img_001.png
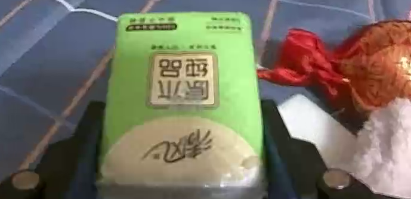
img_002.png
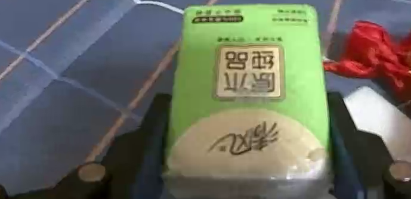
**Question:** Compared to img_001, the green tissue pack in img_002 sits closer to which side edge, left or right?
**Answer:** right

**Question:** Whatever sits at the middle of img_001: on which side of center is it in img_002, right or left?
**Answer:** right

